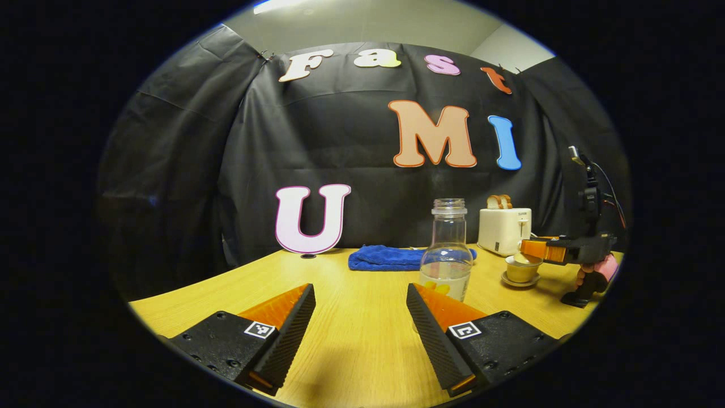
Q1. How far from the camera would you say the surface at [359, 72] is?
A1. 61.3 cm.

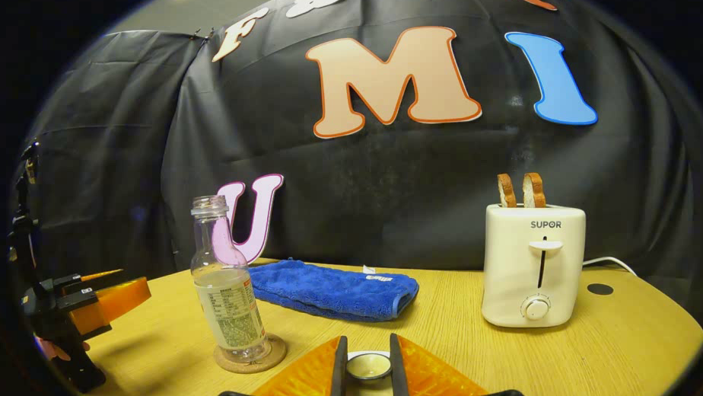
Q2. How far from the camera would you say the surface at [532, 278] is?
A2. 21.5 cm.

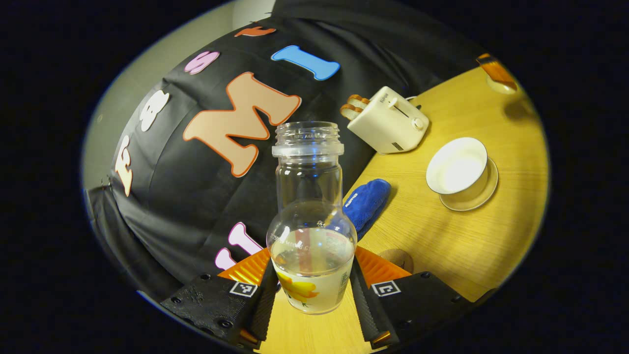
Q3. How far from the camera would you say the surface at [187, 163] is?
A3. 42.6 cm.

